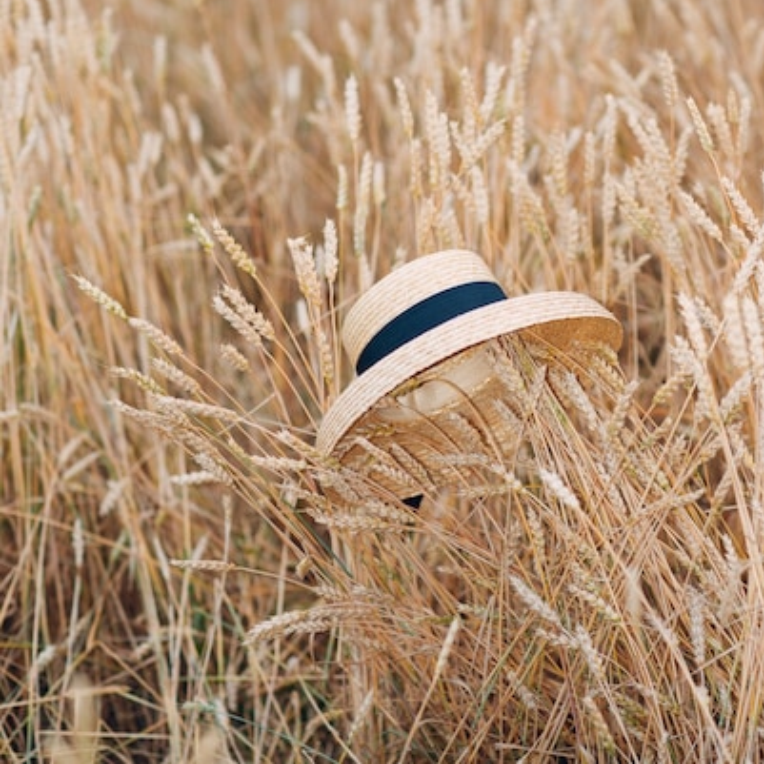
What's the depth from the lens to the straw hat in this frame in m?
1.96
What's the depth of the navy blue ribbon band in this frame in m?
2.07
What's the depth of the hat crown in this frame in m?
2.08
